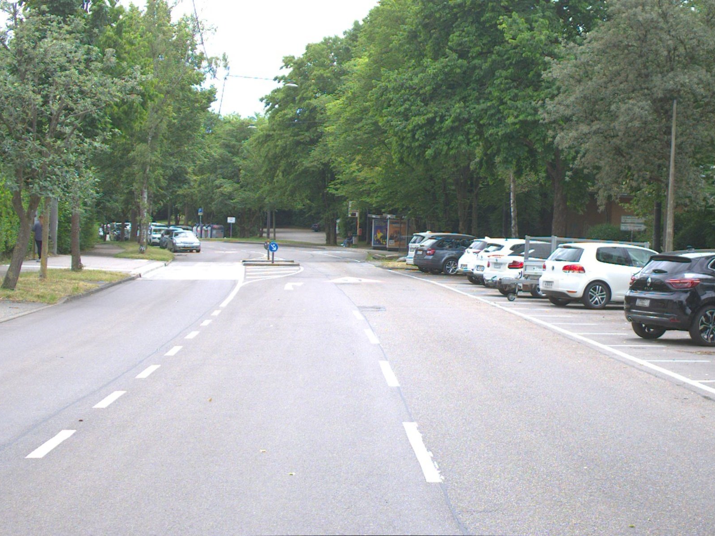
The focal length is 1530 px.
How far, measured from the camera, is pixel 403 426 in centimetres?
1244

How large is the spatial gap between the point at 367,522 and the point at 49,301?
77.4 feet

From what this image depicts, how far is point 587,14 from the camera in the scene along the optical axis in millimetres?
57616

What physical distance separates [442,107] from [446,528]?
4670 centimetres

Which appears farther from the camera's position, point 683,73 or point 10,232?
point 10,232

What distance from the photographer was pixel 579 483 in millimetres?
9649

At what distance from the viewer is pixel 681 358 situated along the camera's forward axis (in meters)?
19.9

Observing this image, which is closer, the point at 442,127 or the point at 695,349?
the point at 695,349

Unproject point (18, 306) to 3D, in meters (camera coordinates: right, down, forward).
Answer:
(-6.38, 0.72, 28.92)

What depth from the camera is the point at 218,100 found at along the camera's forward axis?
7666 cm

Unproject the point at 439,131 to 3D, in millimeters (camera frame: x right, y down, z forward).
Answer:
(2909, -4816, 54159)

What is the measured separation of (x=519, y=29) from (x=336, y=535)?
45.2m

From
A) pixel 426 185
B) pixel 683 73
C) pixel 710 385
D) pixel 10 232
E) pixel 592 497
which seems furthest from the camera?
pixel 426 185

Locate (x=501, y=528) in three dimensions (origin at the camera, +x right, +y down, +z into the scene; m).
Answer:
(0.77, 1.39, 8.20)

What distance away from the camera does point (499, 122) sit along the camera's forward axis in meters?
53.2

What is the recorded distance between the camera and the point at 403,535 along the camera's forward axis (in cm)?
796

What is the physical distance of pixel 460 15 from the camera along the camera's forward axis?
58981mm

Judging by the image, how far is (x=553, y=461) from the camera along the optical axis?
10524 millimetres

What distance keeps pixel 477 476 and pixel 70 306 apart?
2150 centimetres

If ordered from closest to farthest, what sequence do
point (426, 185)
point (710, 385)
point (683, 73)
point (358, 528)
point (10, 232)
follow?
point (358, 528)
point (710, 385)
point (683, 73)
point (10, 232)
point (426, 185)

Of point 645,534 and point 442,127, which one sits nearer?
point 645,534

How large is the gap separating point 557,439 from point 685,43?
99.7ft

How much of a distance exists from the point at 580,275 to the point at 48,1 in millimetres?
14980
